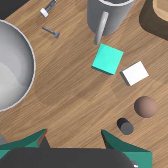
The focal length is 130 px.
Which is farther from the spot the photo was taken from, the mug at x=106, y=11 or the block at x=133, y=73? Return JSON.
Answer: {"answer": "block"}
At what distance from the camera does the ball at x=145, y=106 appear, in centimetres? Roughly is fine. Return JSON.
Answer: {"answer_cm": 25}
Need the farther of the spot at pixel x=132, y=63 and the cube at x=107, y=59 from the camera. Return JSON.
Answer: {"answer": "spot at pixel x=132, y=63"}
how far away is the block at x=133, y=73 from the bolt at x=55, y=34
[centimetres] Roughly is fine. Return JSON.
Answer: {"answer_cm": 18}
